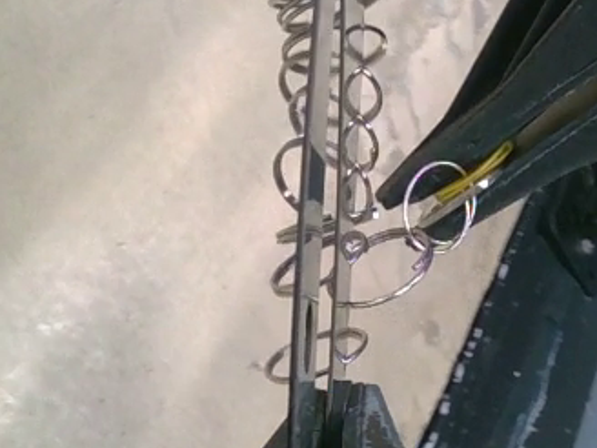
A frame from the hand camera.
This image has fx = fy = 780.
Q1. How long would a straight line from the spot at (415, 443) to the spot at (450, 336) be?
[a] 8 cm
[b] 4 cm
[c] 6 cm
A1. [c]

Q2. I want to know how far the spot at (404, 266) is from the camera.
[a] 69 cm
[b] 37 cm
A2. [b]

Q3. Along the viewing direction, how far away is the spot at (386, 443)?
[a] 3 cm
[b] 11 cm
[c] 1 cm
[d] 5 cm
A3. [b]

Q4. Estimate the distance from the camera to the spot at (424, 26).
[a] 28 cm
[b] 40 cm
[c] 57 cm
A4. [b]

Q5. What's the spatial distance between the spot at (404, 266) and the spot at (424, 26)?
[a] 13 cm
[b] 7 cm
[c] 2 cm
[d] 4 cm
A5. [a]

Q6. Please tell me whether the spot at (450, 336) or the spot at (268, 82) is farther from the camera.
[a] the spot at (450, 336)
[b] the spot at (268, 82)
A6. [a]

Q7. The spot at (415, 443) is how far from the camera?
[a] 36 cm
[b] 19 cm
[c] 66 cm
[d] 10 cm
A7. [a]

